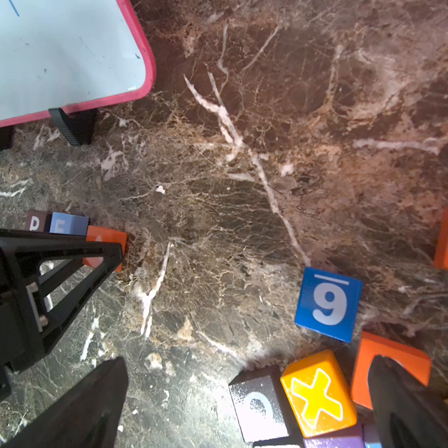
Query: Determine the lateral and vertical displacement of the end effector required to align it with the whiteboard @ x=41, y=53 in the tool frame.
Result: left: 15.1 cm; up: 11.4 cm
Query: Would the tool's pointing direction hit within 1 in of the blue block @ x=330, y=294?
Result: no
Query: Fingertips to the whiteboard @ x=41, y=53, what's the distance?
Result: about 24.6 cm
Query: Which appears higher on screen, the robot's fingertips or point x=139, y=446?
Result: the robot's fingertips
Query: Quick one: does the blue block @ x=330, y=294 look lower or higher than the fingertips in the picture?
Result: higher
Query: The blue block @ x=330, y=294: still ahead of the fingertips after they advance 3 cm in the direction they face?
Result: yes
